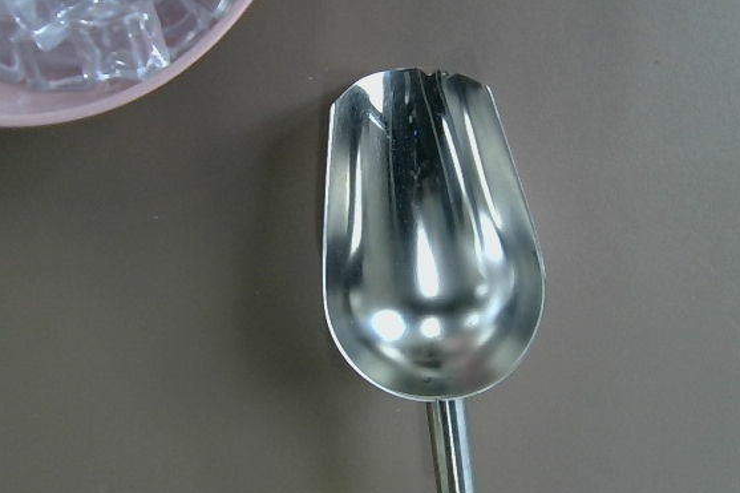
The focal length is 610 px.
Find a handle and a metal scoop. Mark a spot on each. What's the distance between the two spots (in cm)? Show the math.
Handle: pixel (447, 413), depth ≈ 27.7 cm
Metal scoop: pixel (435, 277), depth ≈ 28.6 cm
Gap in the image plane ≈ 6.2 cm
Depth gap = 28.6 - 27.7 = 0.9 cm
Distance = sqrt(gap in the image plane^2 + depth gap^2) = sqrt(6.2^2 + 0.9^2) = 6.3 cm
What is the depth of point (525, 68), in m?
0.283
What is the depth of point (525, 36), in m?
0.279
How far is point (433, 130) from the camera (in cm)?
27.4
